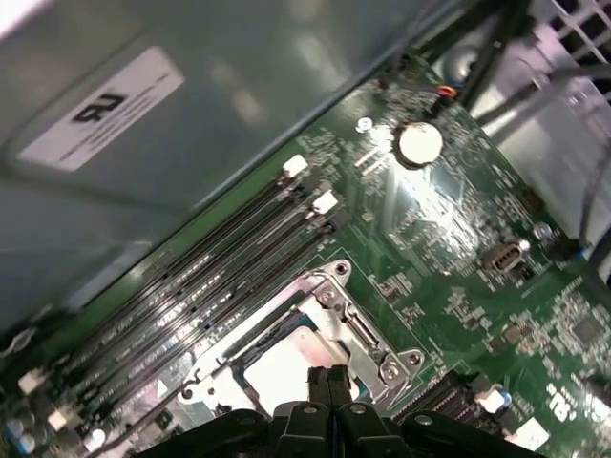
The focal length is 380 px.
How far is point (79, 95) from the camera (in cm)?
6.2
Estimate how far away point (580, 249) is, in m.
0.17
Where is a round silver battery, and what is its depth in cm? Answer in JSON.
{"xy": [420, 142], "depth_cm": 17.7}
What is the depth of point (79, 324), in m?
0.18
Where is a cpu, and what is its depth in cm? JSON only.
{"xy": [282, 373], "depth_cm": 17.2}
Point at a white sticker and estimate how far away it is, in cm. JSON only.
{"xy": [100, 106], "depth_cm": 6.7}
